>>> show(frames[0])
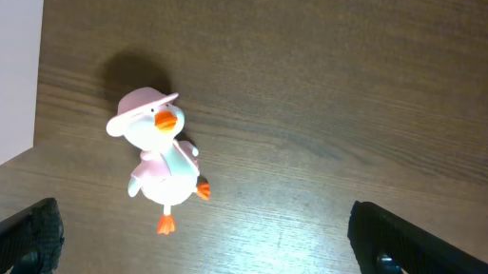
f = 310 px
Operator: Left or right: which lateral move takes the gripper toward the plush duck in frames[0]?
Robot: left
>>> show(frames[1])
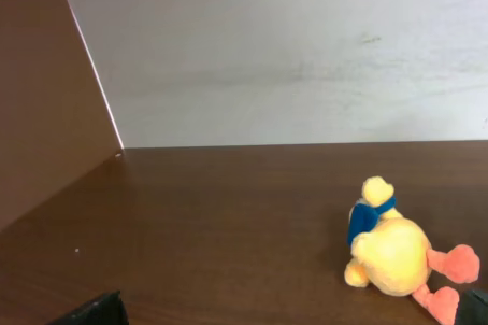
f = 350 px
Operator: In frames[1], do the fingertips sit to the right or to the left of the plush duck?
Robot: left
